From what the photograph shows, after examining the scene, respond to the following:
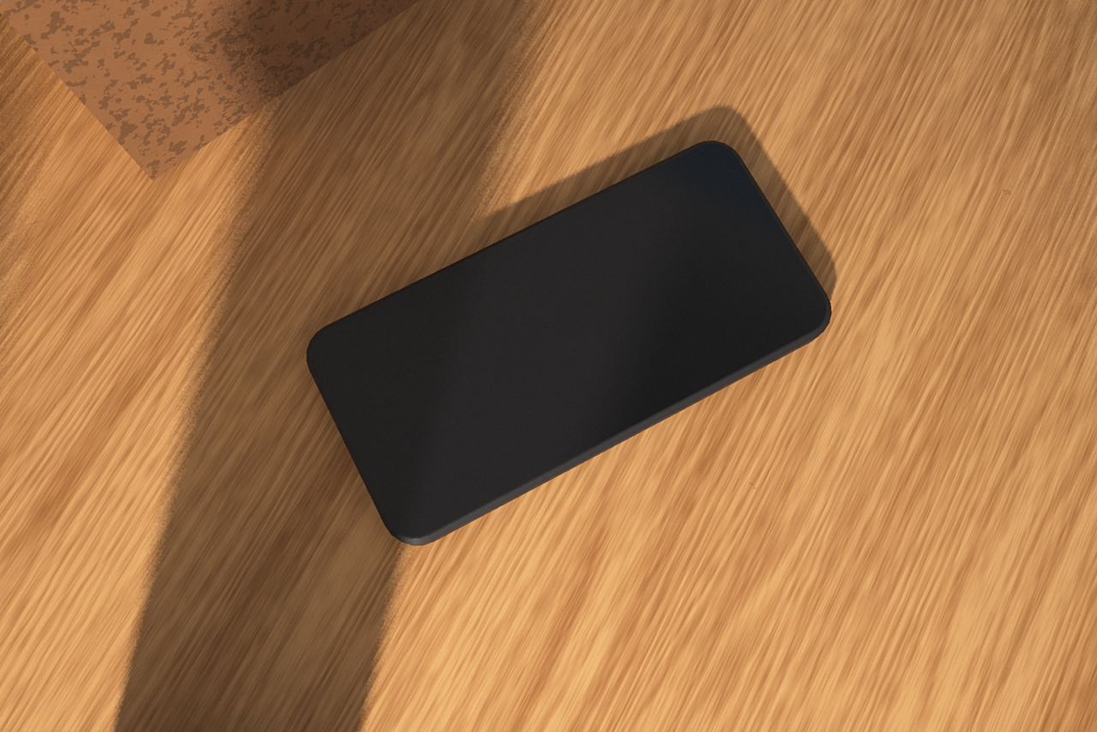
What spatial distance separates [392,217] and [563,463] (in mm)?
92

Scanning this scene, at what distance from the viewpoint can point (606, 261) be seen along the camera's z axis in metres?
0.281

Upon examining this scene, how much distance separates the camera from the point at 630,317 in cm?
27.7

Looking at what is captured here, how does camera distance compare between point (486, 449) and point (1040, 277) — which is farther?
point (1040, 277)

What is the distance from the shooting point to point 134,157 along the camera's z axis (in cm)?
27.8

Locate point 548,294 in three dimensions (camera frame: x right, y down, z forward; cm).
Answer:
(0.0, -2.1, 27.8)

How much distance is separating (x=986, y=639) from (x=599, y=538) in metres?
0.110

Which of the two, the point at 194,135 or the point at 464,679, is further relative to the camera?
the point at 194,135

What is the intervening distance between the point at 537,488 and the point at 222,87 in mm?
148

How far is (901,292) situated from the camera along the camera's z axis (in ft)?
0.946

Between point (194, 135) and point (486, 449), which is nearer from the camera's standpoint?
point (486, 449)

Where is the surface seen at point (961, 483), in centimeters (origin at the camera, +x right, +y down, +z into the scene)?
(11.8, 3.4, 27.5)

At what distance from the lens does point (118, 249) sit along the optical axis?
0.289 metres

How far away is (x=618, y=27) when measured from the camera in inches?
12.16

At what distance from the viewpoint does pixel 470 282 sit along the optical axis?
0.279 meters

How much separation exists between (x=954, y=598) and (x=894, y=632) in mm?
20

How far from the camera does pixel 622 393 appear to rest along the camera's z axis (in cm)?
27.1
